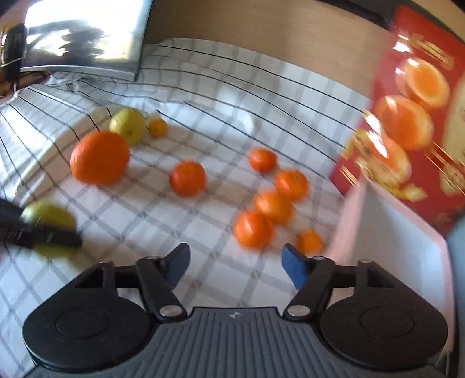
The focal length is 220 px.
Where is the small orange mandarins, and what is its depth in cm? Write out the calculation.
Location: (253, 230)
Endpoints: (235, 219), (270, 241)
Apparent span = √((270 − 235)² + (241 − 219)²) = 41 px
Physical span ≈ 4.2 cm
Distance = focal length × physical span ÷ apparent span = 220 × 4.2 ÷ 41 = 22.5 cm
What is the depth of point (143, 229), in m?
0.22
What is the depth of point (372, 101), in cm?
26.1
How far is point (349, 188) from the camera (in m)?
0.33
